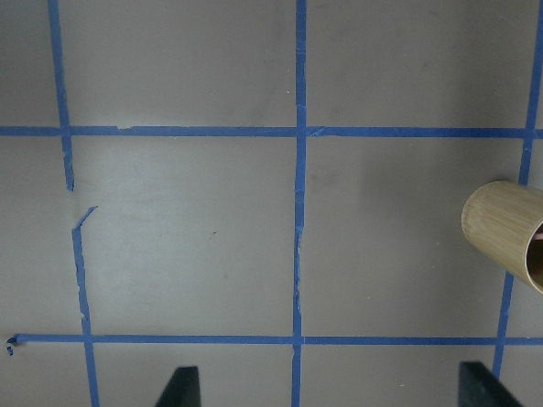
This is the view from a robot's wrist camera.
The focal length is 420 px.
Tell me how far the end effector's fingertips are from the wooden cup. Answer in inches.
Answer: 11.2 inches.
